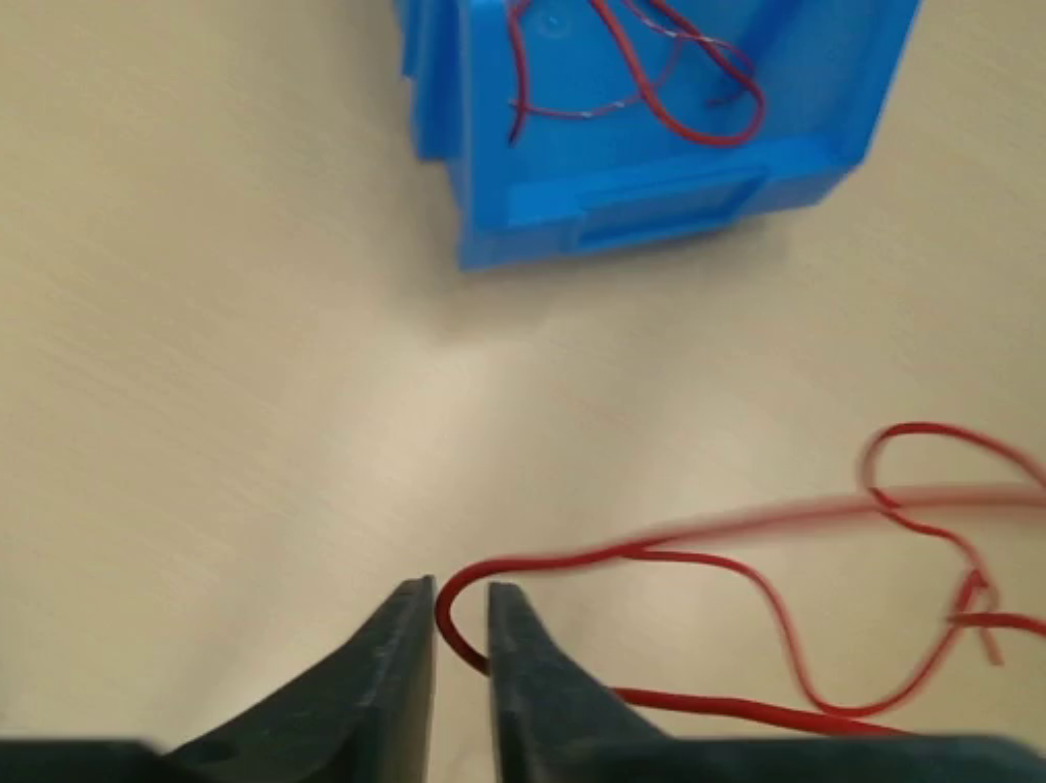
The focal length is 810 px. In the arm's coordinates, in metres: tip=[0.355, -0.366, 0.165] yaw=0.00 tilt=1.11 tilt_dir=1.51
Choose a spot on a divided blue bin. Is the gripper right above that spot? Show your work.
Divided blue bin: pixel (614, 180)
Spot straight below the gripper: (422, 641)
Error right in the picture ≈ 0.060 m
Error up in the picture ≈ 0.150 m
Picture right, in the arm's axes = (cos(yaw), sin(yaw)) = (cos(0.00), sin(0.00)) = (1.000, 0.000)
Picture up, in the arm's axes = (-sin(yaw), cos(yaw)) = (0.000, 1.000)
Move = error right · picture right + error up · picture up = 0.060 · (1.000, 0.000) + 0.150 · (0.000, 1.000) = (0.060, 0.150) m
New position = tip + move = (0.355, -0.366) + (0.060, 0.150) = (0.415, -0.216) m
Distance to move = √(0.060² + 0.150²) = 0.162 m
Lined up (within 0.02 m)? 0.162 ≥ 0.02, so no
